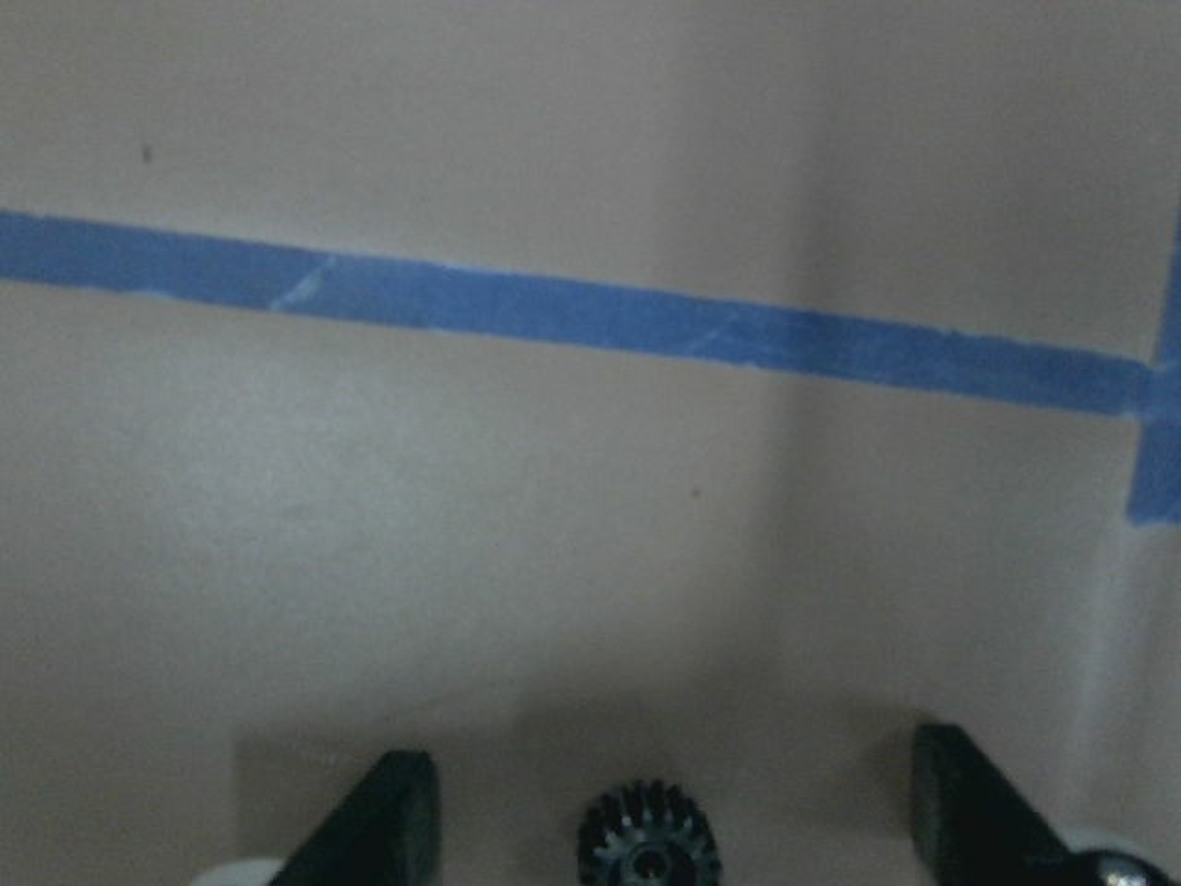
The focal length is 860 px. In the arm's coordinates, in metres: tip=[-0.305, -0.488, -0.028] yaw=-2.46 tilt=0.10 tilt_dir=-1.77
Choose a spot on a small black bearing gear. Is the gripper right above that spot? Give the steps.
Small black bearing gear: pixel (646, 840)
Where the gripper would land: (661, 753)
Offset right in the image ≈ -0.006 m
Offset up in the image ≈ -0.003 m
Image right, in the arm's axes = (cos(yaw), sin(yaw)) = (cos(-2.46), sin(-2.46)) = (-0.777, -0.630)
Image up, in the arm's axes = (-sin(yaw), cos(yaw)) = (0.630, -0.777)
Move = offset right · image right + offset up · image up = -0.006 · (-0.777, -0.630) + (-0.003) · (0.630, -0.777) = (0.003, 0.006) m
Target = tip + move = (-0.305, -0.488) + (0.003, 0.006) = (-0.302, -0.482) m
Length of the move = √(0.003² + 0.006²) = 0.007 m
Lined up (within 0.02 m)? 0.007 < 0.02, so yes
